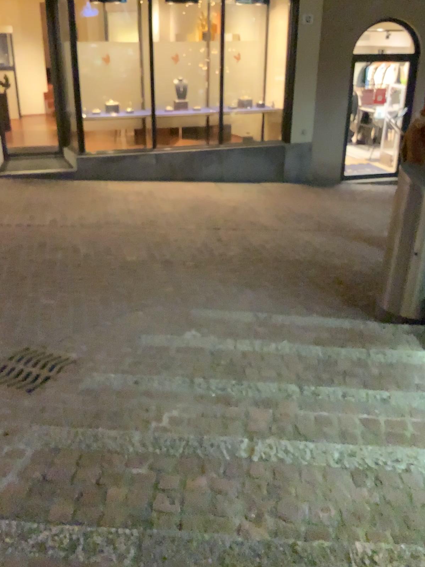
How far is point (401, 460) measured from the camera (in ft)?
7.70

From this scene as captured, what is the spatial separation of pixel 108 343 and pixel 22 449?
1240 mm

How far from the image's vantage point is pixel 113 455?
7.85 feet

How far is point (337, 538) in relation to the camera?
1901mm

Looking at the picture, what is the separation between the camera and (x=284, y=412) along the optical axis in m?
2.78

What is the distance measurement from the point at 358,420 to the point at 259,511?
0.84m

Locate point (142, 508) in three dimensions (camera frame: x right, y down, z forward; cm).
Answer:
(-25, 80, 206)

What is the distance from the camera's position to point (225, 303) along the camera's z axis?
4492 millimetres

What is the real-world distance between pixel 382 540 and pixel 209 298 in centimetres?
284

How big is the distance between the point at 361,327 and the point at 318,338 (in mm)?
441

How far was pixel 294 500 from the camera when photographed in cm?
210

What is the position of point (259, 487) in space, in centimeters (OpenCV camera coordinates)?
(18, 77, 219)

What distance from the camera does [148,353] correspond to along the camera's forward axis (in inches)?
137

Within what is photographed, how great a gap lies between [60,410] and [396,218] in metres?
2.77

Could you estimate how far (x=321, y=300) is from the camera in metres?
4.71

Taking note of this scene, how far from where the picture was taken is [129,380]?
312 cm

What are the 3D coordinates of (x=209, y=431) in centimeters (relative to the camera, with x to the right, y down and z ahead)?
(-1, 66, 260)
